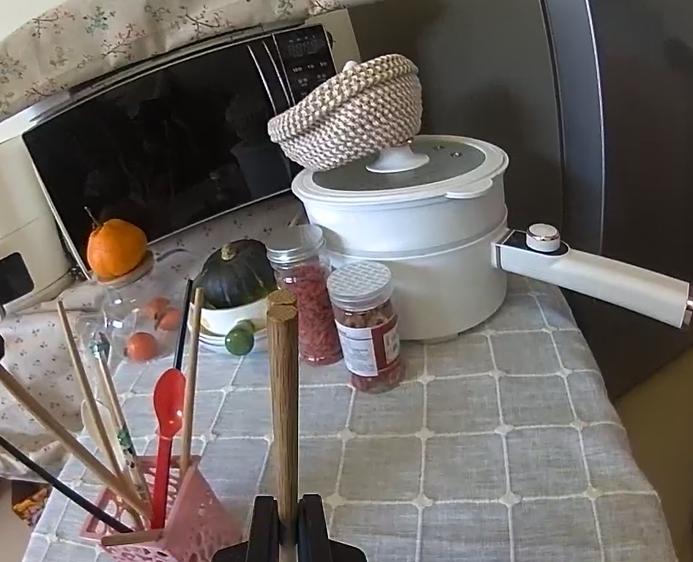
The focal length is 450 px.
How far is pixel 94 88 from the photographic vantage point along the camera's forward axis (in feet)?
1.647

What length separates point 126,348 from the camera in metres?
0.571

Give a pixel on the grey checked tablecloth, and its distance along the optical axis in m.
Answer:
(469,464), 0.347 m

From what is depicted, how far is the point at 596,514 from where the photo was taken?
27.6 cm

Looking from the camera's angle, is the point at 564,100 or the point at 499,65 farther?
the point at 499,65

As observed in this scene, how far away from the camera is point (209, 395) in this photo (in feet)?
1.581

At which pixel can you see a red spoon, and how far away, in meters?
[167,396], 0.265 meters

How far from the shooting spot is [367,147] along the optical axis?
0.439 meters

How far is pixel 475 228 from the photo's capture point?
1.395ft

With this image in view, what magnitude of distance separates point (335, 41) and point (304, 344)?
716mm

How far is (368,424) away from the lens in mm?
408

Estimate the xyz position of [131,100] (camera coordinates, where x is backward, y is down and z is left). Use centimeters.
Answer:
(-53.1, -26.2, 27.4)

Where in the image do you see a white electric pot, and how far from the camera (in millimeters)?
(404, 224), 410 millimeters

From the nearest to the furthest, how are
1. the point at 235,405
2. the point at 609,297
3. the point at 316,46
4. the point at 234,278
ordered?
the point at 609,297 < the point at 235,405 < the point at 234,278 < the point at 316,46

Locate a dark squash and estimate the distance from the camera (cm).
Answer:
(234,277), 51.9 cm

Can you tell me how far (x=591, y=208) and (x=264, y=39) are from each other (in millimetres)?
477

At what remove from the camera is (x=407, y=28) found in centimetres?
70.9

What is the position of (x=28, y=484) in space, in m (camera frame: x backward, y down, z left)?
(-0.627, 0.352, 0.596)

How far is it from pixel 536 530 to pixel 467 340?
0.232 meters

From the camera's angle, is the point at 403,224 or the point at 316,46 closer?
the point at 403,224

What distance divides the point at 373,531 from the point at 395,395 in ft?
0.494
